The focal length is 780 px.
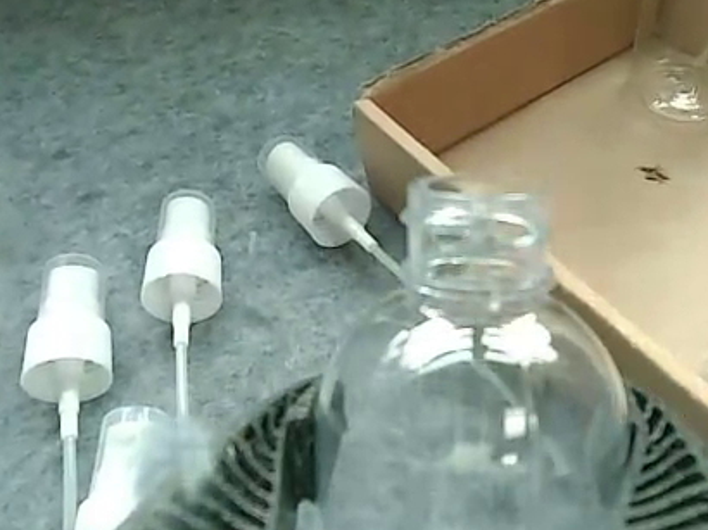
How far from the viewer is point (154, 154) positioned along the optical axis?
300 mm

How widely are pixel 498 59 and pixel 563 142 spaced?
3.9 cm

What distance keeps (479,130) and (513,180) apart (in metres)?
0.03

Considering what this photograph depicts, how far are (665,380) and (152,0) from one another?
0.29 metres

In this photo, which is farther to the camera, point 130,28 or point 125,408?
point 130,28

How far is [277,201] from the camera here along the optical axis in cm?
27.8

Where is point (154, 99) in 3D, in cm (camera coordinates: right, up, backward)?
(-7.9, 6.6, -32.1)

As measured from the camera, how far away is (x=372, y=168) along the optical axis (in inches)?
10.18

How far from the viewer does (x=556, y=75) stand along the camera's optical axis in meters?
0.29

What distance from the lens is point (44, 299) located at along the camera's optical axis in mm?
244

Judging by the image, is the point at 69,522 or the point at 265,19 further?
the point at 265,19

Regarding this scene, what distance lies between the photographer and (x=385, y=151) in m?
0.24

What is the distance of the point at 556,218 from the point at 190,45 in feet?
0.59

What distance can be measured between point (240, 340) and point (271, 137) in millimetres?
92

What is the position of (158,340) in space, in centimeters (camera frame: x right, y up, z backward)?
(-5.9, -2.3, -24.6)

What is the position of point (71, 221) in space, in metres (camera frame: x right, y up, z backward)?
(-0.097, 0.015, -0.282)

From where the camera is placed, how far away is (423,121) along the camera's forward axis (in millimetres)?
267

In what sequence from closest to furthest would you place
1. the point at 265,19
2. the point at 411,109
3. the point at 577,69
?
the point at 411,109
the point at 577,69
the point at 265,19

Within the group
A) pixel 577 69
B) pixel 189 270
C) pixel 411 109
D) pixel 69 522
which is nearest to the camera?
pixel 69 522

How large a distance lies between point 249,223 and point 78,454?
3.57 inches

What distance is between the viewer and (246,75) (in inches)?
12.79

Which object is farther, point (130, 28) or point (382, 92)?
point (130, 28)

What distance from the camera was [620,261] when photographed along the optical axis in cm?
24.3
